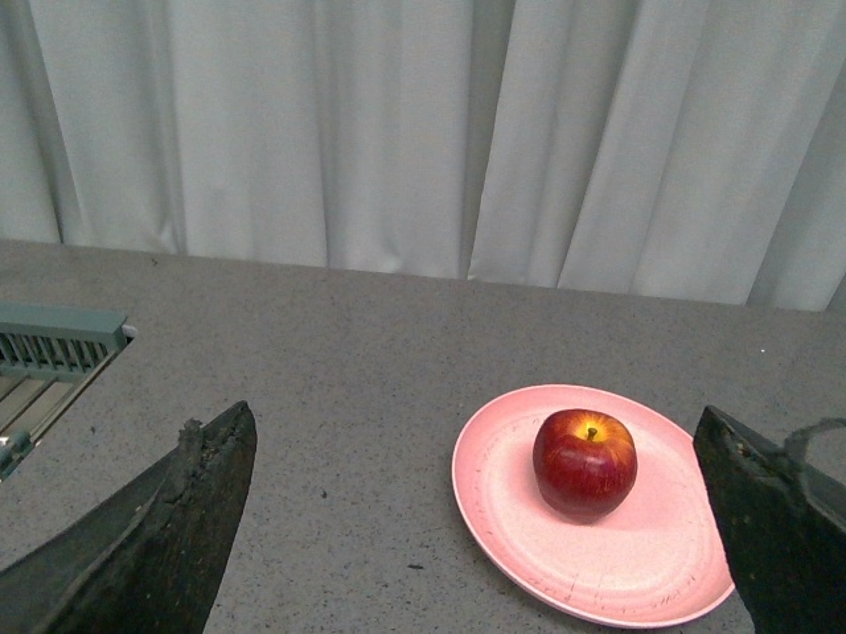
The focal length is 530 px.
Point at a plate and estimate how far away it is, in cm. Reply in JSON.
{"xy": [648, 567], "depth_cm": 38.0}
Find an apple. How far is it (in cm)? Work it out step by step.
Pixel: (583, 452)
Edge pixels: (584, 410), (584, 521)
Apparent size = 521 - 410 = 111 px
Real size ≈ 8.3 cm
Distance from the camera = focal length × real size / apparent size = 530 × 8.3 / 111 = 39.6 cm
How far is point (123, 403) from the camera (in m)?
0.51
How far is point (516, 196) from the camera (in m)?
0.67
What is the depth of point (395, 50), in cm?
59.9
